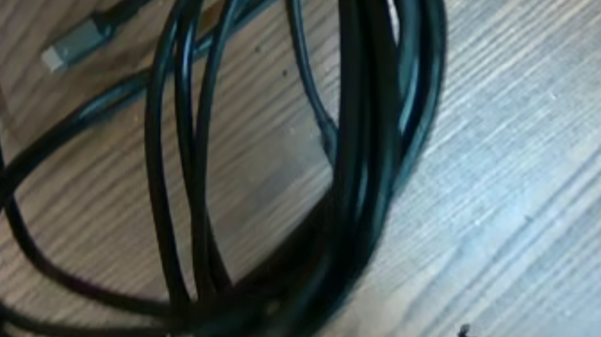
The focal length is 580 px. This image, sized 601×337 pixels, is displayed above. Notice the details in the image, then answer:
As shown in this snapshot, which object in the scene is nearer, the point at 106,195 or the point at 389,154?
the point at 389,154

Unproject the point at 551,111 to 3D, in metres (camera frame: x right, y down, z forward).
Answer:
(0.115, -0.026, 0.259)

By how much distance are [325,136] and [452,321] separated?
0.423 ft

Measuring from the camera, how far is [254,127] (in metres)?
0.251

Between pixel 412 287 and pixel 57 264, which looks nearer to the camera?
pixel 57 264

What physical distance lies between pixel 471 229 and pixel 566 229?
1.98 inches

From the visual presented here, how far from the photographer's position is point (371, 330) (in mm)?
303

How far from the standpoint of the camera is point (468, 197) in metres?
0.274

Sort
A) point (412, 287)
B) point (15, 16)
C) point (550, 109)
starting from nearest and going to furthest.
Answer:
1. point (15, 16)
2. point (550, 109)
3. point (412, 287)

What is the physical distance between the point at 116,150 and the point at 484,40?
16.3cm

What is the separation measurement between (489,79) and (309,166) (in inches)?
3.47

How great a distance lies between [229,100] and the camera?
0.245 metres

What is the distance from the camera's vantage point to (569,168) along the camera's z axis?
271 mm

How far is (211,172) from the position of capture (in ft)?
0.846

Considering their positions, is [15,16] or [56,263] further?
[56,263]

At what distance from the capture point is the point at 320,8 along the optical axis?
0.232m

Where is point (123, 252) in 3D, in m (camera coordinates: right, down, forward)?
(-0.081, 0.039, 0.271)

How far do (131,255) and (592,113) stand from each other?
22.4 centimetres

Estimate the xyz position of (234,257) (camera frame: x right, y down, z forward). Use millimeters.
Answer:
(-31, 42, 277)

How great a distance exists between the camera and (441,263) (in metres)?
0.288

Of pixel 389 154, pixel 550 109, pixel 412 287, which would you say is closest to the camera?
pixel 389 154

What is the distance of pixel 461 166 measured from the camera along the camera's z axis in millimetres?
266

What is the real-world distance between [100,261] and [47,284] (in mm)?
28
